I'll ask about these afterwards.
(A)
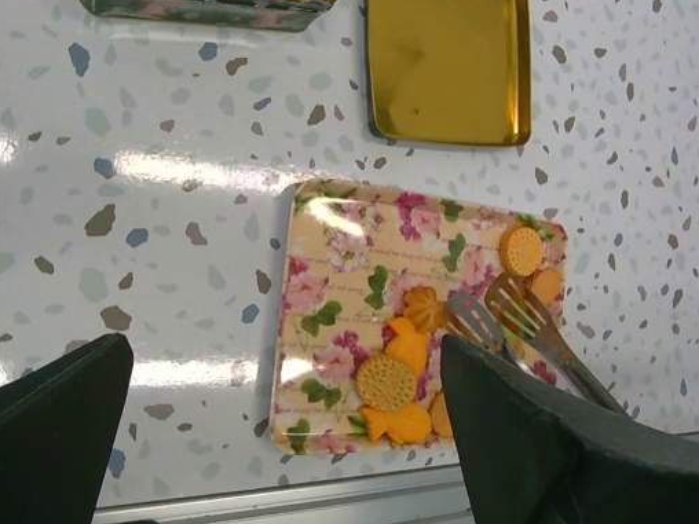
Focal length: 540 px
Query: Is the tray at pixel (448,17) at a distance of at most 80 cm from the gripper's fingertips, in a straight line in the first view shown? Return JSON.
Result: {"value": true}
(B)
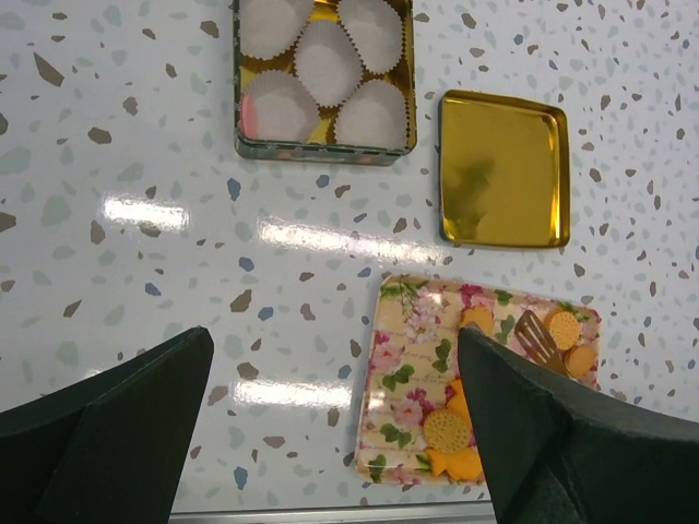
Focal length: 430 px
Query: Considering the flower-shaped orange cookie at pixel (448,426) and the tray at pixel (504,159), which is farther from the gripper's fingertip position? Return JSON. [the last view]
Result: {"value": "tray"}
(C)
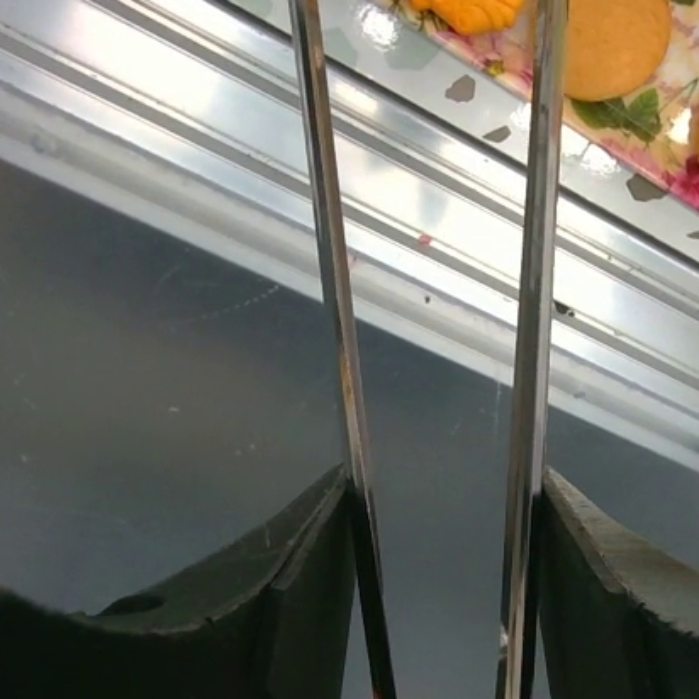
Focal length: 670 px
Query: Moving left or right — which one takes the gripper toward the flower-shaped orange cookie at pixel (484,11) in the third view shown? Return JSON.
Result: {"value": "right"}
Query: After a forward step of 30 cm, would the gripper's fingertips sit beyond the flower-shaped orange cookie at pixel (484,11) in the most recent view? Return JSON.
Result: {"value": true}
